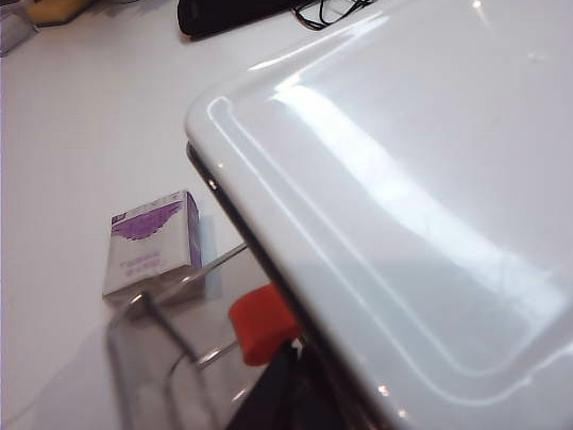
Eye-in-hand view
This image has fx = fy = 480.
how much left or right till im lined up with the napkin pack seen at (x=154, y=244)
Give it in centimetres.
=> Left by 11.0cm.
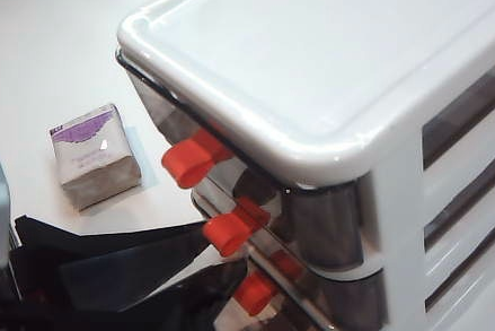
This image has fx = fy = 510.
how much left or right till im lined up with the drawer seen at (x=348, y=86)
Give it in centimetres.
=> Right by 3.9cm.
